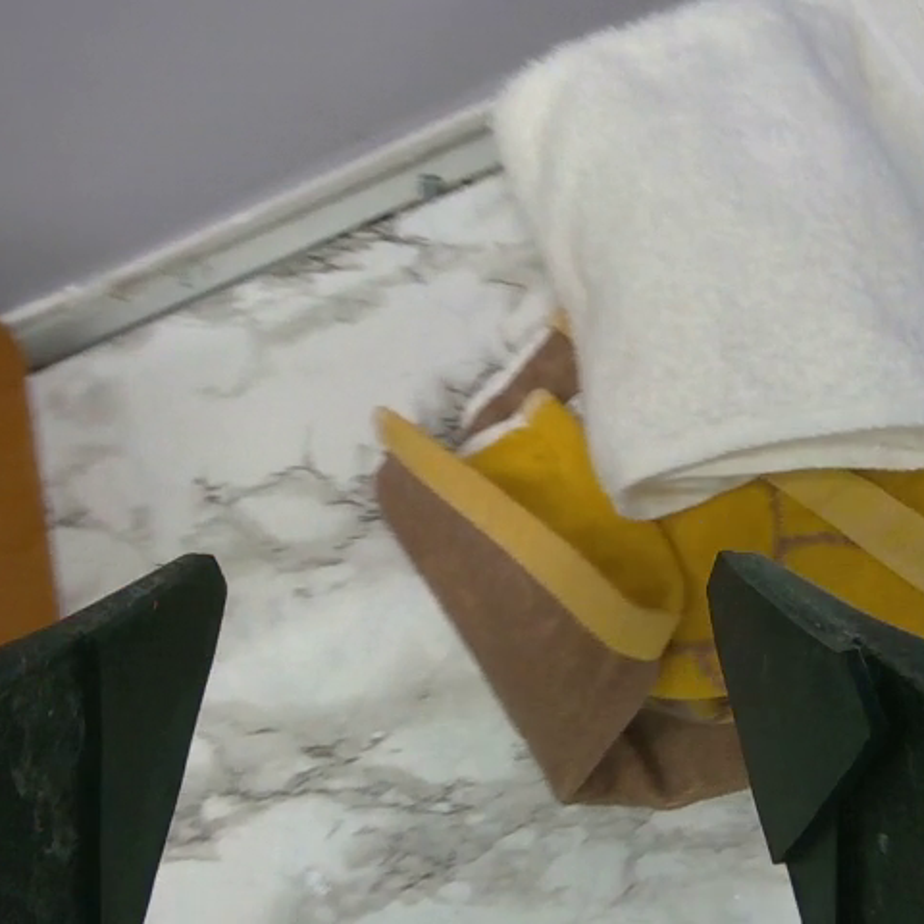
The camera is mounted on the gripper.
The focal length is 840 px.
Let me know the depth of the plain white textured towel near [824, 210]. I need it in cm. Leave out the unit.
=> 21.8
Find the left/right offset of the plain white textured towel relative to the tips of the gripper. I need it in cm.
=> 9.2 right
